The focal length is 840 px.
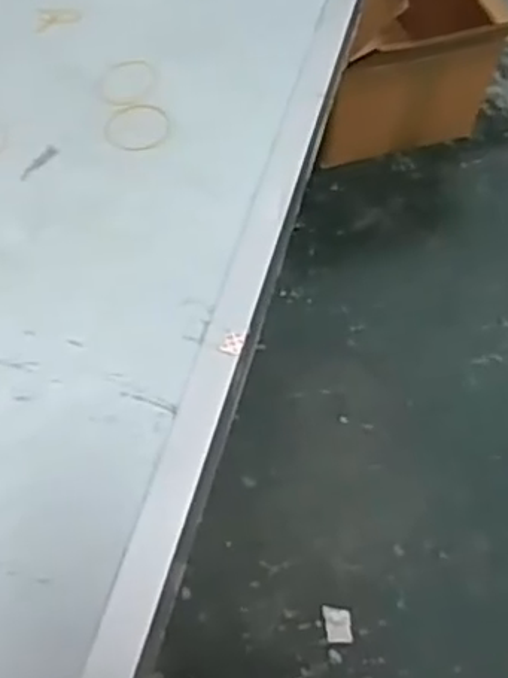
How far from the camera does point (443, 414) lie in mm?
1200

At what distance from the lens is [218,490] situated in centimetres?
114.2

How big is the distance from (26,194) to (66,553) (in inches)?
9.90

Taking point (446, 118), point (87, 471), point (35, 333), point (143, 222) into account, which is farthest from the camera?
point (446, 118)

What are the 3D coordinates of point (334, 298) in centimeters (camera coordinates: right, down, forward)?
(12.5, -6.5, 131.1)

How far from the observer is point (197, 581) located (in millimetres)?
1066

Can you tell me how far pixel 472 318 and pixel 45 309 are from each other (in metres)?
0.899

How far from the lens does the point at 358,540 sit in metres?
1.096

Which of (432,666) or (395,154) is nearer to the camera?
(432,666)

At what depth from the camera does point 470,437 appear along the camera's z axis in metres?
1.188

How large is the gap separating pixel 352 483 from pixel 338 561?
4.29 inches

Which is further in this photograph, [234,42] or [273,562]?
[273,562]

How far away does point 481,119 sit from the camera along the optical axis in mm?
1529

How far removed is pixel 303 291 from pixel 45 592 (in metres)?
0.946

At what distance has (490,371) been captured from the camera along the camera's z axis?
1.245 meters

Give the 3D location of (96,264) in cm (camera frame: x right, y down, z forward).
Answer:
(-10.4, -4.9, 54.4)

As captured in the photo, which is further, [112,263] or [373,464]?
[373,464]

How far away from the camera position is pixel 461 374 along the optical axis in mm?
1241

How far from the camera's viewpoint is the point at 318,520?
3.654 feet

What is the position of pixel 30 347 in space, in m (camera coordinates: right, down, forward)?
(-0.135, 0.005, 0.505)

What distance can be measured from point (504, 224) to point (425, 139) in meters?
0.218

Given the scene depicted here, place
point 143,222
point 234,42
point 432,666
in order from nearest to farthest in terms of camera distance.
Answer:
point 143,222 < point 234,42 < point 432,666

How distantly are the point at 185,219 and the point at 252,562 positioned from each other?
632mm
